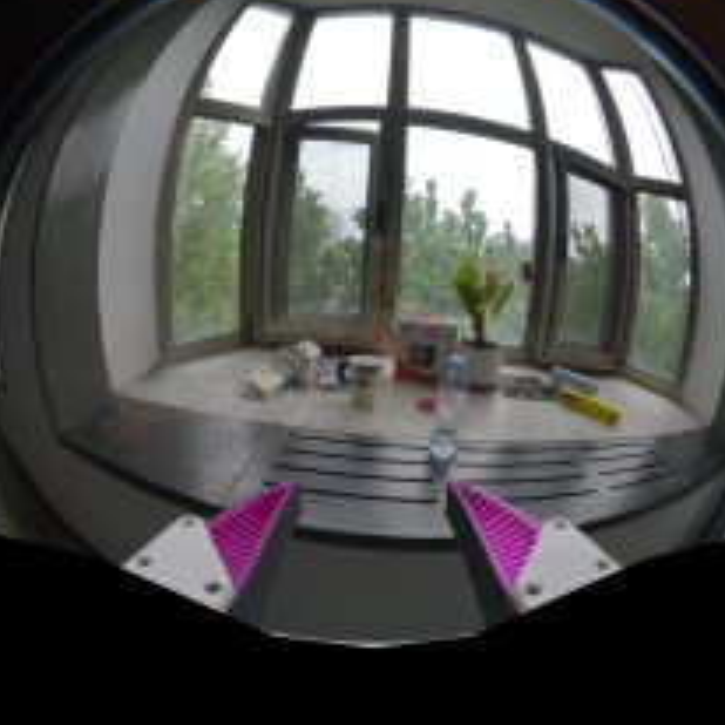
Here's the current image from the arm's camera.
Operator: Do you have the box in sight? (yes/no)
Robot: Yes
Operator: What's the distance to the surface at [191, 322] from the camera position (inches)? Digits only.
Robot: 46
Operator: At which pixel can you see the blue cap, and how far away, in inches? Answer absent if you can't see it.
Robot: [441, 438], 24 in
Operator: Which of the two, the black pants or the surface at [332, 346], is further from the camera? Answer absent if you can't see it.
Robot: absent
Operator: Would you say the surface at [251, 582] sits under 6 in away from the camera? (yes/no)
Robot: Yes
